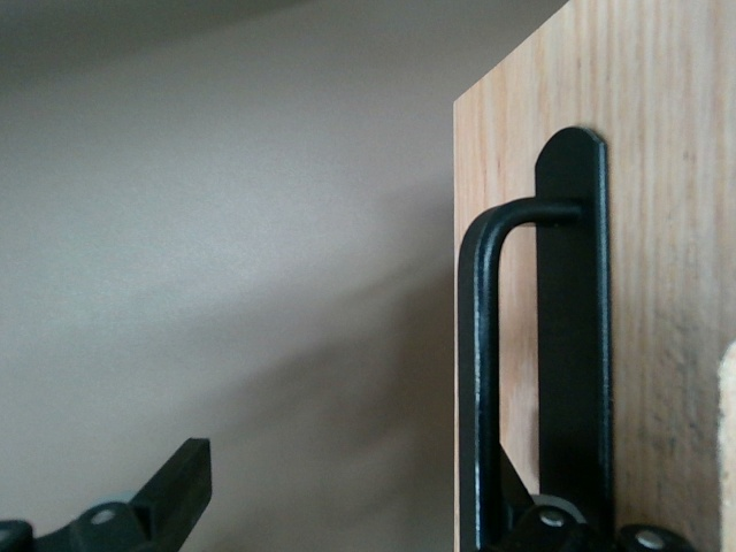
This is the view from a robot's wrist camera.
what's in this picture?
a wrist camera view of a black metal handle on a light wooden panel, with dark gripper fingers at the bottom and a plain greyish wall or surface behind.

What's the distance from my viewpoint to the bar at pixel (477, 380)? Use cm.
11.1

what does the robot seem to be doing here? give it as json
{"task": "reaching for or gripping a black handle on a wooden panel, maybe to open or close it"}

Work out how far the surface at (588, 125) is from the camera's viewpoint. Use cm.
13.0

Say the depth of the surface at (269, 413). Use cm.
34.8

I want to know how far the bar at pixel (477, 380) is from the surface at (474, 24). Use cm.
36.7

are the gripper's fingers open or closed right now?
open, spread apart

